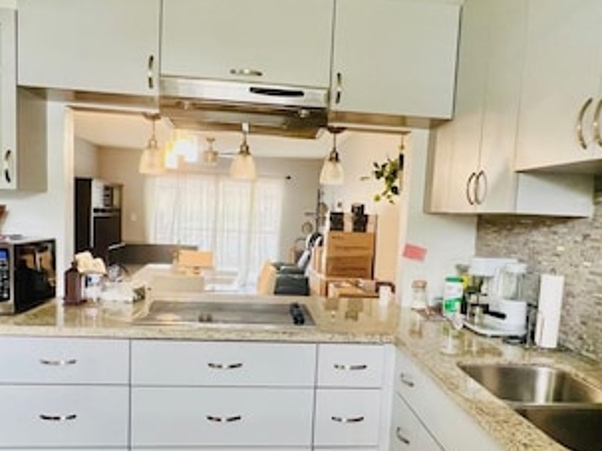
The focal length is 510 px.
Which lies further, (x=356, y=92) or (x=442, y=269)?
(x=442, y=269)

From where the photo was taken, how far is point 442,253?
2672 mm

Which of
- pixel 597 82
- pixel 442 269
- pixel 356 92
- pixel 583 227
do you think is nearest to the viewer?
pixel 597 82

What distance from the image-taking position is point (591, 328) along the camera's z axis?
69.2 inches

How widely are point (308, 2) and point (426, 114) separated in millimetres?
685

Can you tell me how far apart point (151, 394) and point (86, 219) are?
4998mm

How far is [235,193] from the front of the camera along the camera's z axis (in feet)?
26.2

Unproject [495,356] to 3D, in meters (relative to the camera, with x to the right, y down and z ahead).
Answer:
(0.68, 0.46, 1.72)

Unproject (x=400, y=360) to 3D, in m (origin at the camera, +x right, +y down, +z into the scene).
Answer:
(0.40, 0.55, 1.99)

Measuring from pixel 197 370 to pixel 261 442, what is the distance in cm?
39

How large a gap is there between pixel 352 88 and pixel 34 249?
5.00ft

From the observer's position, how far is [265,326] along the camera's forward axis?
206cm

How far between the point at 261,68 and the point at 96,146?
248 inches

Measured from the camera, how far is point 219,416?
1.99m

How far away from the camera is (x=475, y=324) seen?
2.07 meters

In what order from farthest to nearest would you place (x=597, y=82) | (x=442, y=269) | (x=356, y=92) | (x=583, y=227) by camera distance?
(x=442, y=269) > (x=356, y=92) > (x=583, y=227) > (x=597, y=82)

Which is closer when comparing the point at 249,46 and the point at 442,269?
the point at 249,46

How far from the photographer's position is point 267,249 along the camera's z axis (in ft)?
26.4

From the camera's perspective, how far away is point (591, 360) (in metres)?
1.72

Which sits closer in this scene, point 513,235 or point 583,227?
point 583,227

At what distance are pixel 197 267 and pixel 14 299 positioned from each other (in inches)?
139

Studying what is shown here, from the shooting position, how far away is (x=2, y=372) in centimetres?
192

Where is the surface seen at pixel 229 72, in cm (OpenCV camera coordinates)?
(-29, -62, 219)
